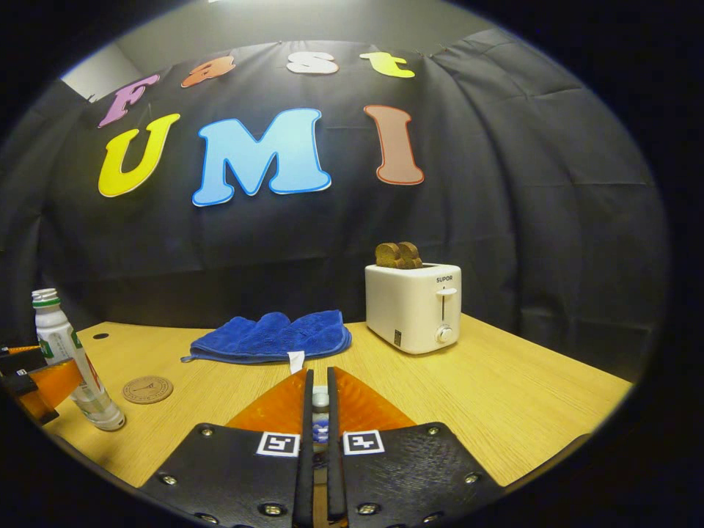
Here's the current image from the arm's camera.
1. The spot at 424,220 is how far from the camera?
Roughly 71.0 cm
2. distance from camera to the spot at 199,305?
Roughly 54.8 cm
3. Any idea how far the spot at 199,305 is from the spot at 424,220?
Roughly 74.0 cm
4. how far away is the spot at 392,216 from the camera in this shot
Roughly 68.1 cm
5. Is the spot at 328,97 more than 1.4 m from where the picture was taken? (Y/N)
N
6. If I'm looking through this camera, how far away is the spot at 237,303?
Roughly 57.4 cm
